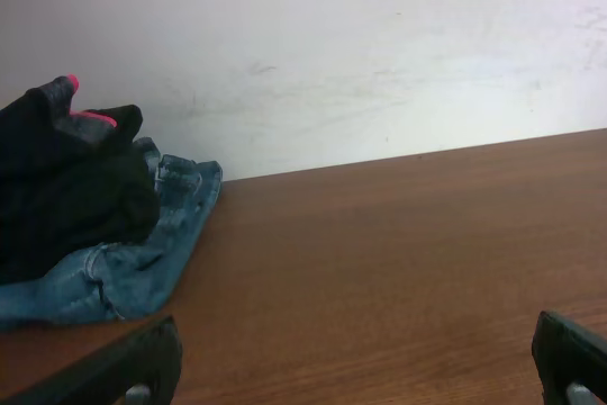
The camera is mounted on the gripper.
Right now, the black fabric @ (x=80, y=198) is 37.2 cm from the gripper tips.
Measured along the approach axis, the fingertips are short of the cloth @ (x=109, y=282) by 18.9 cm.
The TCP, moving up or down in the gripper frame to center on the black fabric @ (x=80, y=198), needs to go 7.7 cm down.
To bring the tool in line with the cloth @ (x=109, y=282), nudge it left.
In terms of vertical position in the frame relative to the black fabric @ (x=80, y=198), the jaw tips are further down.
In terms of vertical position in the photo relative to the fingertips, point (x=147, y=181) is further up.
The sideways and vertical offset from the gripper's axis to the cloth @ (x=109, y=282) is 22.4 cm left and 13.5 cm down.
